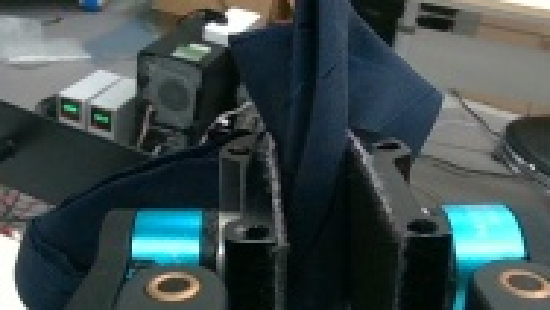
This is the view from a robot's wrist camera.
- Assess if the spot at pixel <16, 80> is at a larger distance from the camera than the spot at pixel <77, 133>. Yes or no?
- Yes
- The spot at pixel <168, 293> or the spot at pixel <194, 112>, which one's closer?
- Comparing how far the spot at pixel <194, 112> and the spot at pixel <168, 293> are from the camera, the nearer is the spot at pixel <168, 293>.
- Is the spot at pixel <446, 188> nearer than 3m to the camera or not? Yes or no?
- Yes
